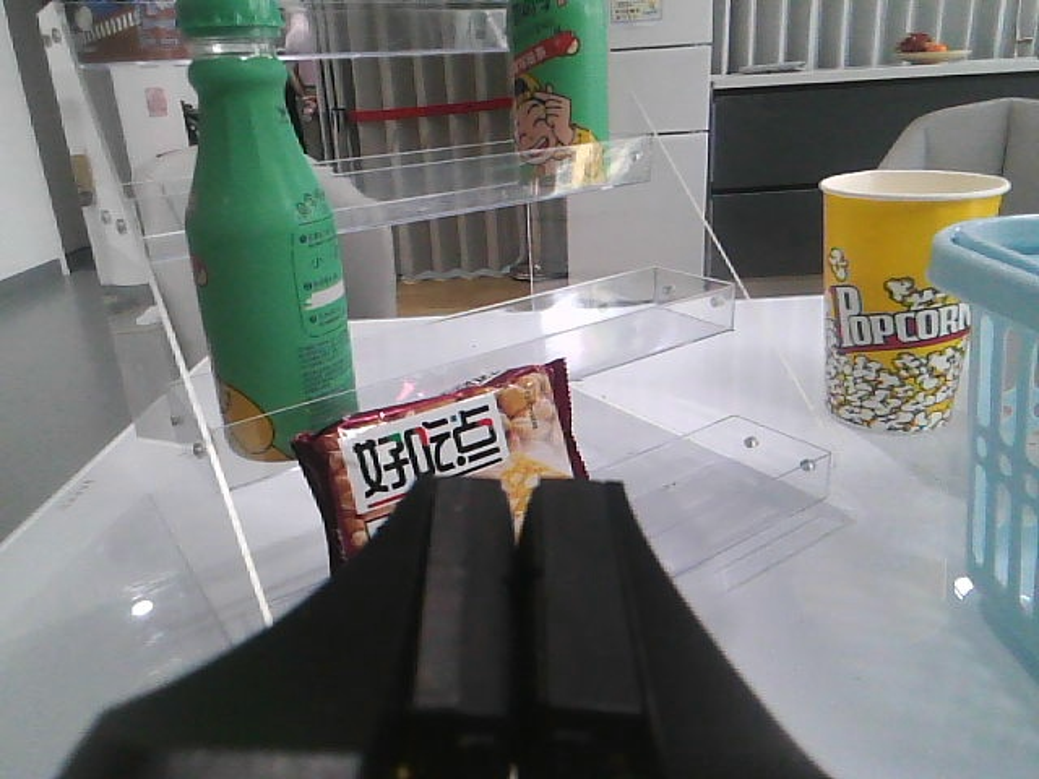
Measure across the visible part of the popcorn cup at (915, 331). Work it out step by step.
Real size ≈ 19.7 cm
Opposite edges: (915, 171), (915, 432)
Apparent size = 432 − 171 = 261 px
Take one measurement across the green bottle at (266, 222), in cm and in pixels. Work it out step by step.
Real size ≈ 6.3 cm
Opposite edges: (187, 237), (333, 211)
Apparent size = √((333 − 187)² + (237 − 211)²) = 148 px
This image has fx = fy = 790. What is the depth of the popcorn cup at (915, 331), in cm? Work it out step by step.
Depth = focal length × real size / apparent size = 790 × 19.7 / 261 = 59.6 cm
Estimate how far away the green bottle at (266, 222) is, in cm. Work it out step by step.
Depth = focal length × real size / apparent size = 790 × 6.3 / 148 = 33.6 cm
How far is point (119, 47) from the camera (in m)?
0.431
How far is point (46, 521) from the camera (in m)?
0.540
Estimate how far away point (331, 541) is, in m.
0.348
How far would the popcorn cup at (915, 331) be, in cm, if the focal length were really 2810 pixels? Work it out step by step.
Depth = focal length × real size / apparent size = 2810 × 19.7 / 261 = 212.1 cm
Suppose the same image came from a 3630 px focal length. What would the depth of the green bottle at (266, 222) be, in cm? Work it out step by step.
Depth = focal length × real size / apparent size = 3630 × 6.3 / 148 = 154.5 cm
